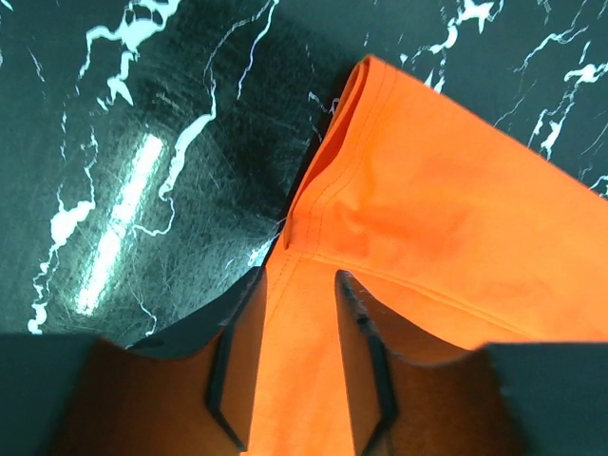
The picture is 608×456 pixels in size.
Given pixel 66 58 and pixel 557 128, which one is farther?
pixel 557 128

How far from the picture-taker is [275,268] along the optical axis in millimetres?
206

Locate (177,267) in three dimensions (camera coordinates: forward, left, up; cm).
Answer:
(19.9, 6.9, -1.9)

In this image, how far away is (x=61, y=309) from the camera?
0.633ft

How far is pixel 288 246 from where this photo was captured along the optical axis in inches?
7.88

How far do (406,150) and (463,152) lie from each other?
34mm

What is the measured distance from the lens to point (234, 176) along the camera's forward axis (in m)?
0.192

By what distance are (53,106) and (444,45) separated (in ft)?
0.640

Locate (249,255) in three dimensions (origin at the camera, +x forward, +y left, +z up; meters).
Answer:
(0.206, 0.031, -0.013)

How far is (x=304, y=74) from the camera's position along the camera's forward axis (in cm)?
18.5

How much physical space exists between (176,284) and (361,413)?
0.139 m

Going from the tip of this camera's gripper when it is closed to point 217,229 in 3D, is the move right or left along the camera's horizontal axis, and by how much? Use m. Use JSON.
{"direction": "left", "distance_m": 0.045}

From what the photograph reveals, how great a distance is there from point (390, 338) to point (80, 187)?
16.7cm

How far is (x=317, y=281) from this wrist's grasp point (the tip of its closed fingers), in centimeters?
6.5

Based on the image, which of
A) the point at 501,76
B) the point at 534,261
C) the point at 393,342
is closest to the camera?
the point at 393,342

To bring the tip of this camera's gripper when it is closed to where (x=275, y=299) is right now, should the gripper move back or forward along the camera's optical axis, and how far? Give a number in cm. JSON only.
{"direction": "forward", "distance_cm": 6.3}

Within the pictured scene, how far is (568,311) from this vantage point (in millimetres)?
261

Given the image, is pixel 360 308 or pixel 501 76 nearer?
pixel 360 308

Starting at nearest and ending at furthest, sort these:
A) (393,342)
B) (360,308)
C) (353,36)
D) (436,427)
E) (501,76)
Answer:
(436,427), (393,342), (360,308), (353,36), (501,76)

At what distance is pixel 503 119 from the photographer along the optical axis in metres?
0.214

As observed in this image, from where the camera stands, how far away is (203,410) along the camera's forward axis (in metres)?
0.062

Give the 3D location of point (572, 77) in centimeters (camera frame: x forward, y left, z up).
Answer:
(21.5, -15.7, 9.1)

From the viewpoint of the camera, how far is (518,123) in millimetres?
217

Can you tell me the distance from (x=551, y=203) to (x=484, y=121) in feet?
0.245

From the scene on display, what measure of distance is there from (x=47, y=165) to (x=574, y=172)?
300 mm

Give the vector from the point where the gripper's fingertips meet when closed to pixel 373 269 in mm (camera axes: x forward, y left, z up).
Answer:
(63, -41, -2)

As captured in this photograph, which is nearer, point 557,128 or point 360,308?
point 360,308
